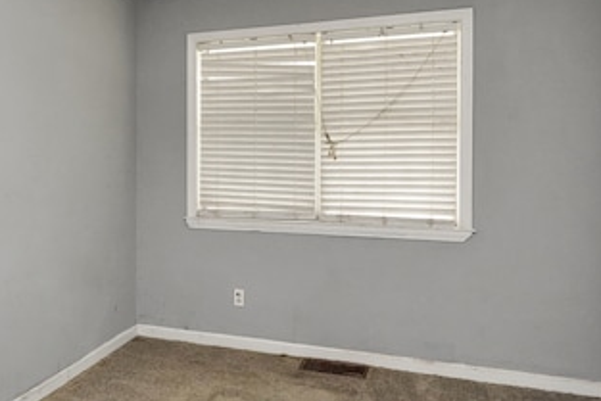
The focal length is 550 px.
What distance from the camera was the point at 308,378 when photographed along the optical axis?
3.52 m

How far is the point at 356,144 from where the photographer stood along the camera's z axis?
371cm

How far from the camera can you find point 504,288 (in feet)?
11.9

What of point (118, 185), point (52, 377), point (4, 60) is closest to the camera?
point (4, 60)

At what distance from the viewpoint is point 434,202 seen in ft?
12.0

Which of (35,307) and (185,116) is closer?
(35,307)

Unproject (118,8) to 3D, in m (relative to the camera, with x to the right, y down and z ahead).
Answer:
(-1.27, -1.34, 3.58)

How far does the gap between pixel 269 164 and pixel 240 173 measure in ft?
0.72

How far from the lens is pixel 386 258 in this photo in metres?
3.72

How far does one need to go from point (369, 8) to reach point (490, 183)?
4.26 feet

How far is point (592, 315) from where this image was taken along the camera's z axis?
3551 mm

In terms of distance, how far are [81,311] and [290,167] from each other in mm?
1652

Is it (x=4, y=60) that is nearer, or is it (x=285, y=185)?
(x=4, y=60)

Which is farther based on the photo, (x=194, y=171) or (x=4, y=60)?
(x=194, y=171)

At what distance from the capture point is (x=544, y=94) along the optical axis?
347cm

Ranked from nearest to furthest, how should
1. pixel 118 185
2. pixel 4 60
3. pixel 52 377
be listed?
pixel 4 60, pixel 52 377, pixel 118 185

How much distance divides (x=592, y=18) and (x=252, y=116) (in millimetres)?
2057

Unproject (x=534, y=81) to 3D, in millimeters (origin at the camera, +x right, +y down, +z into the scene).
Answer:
(1322, -714, 3472)

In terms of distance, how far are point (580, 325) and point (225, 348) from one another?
2121 millimetres

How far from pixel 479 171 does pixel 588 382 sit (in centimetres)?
128

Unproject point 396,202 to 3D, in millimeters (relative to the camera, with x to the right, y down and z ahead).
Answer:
(571, -7, 3694)

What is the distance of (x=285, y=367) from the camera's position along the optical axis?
12.1 feet

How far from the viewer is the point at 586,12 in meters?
3.38
